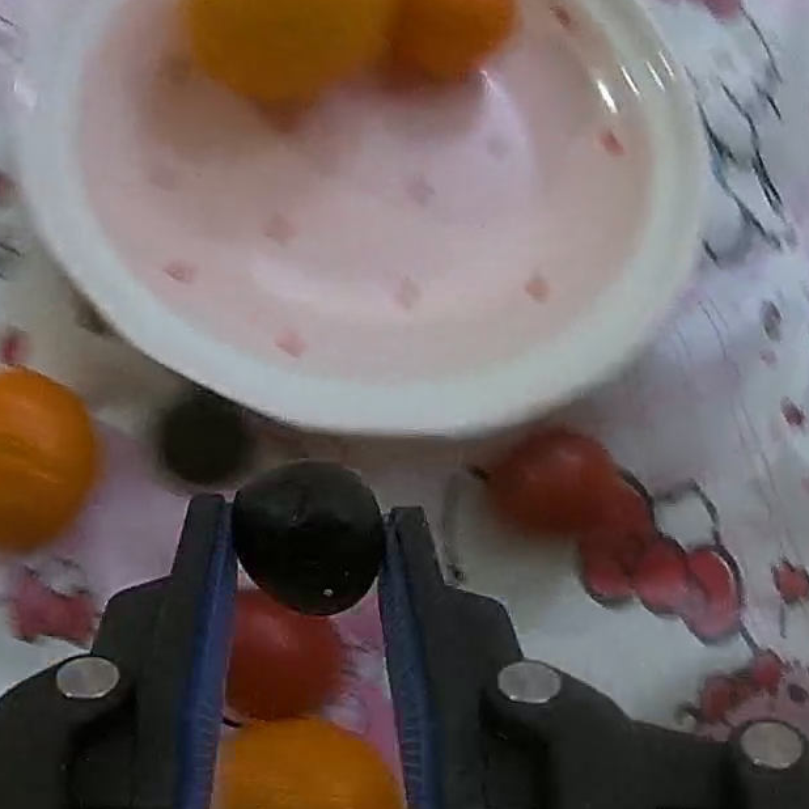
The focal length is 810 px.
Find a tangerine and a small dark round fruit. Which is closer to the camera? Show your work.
Tangerine: at (18, 450), depth ≈ 17.3 cm
Small dark round fruit: at (309, 533), depth ≈ 11.2 cm
Depths: 11.2 < 17.3
Answer: small dark round fruit
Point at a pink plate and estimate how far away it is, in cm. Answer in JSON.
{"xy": [397, 261], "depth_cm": 22.7}
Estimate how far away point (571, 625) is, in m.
0.20
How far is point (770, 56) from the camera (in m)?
0.25
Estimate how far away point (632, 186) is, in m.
0.23
